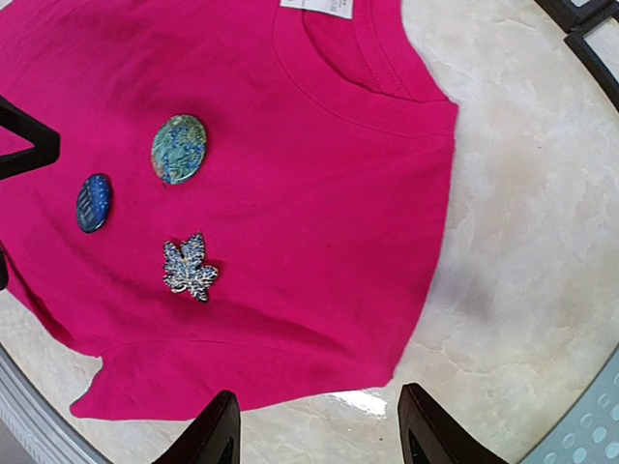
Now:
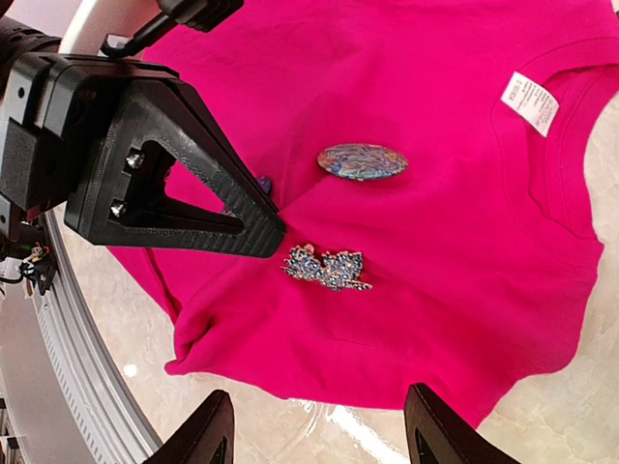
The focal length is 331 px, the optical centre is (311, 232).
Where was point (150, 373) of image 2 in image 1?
[58, 382]
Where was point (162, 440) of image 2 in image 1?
[91, 442]
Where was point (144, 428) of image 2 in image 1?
[75, 437]
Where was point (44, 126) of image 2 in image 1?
out of view
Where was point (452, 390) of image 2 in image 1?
[292, 325]
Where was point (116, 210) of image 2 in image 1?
out of view
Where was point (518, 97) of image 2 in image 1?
[299, 2]
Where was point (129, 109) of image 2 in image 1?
moved
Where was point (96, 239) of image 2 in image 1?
moved
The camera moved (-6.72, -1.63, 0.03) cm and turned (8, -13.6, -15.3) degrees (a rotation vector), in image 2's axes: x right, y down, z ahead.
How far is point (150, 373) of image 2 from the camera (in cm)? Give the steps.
Match in image 1: (58, 382)
Lens distortion: too large to triangulate
Estimated depth ~ 26.6 cm
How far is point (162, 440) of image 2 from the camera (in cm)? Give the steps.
Match in image 1: (91, 442)
Lens distortion: too large to triangulate
Estimated depth ~ 24.4 cm
